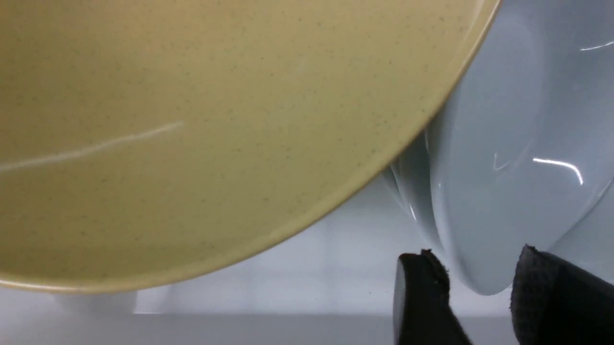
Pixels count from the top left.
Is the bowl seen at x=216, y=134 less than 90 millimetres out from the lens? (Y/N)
N.
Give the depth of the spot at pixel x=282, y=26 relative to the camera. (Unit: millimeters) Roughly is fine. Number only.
167
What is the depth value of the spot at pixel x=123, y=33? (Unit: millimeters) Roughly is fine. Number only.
183
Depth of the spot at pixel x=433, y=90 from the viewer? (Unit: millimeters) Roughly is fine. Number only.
114
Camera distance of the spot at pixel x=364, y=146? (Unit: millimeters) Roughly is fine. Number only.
122
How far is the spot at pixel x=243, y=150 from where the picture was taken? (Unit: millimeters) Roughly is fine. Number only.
148
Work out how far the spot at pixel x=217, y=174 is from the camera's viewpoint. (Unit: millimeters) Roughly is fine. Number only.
143
